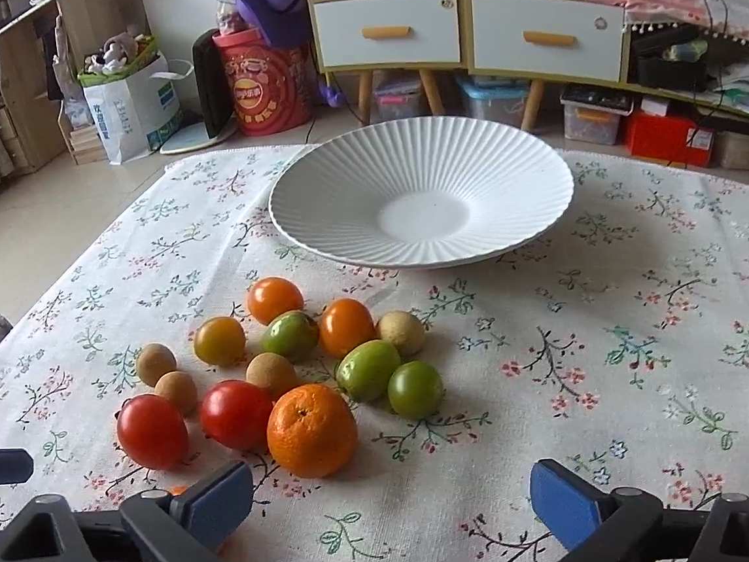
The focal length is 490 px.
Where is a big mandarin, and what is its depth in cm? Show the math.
Position in the image: (312, 430)
Edges: (312, 383), (312, 478)
Apparent size = 478 - 383 = 95 px
Actual size: about 4.2 cm
Depth = focal length * actual size / apparent size = 490 * 4.2 / 95 = 21.7 cm
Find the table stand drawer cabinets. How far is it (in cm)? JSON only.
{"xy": [461, 33], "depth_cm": 96.1}
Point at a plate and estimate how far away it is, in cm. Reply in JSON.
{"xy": [317, 229], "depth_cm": 30.8}
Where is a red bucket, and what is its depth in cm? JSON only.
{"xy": [265, 89], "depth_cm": 121.7}
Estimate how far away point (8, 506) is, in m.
0.219
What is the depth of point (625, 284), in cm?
28.8
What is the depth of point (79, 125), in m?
1.365
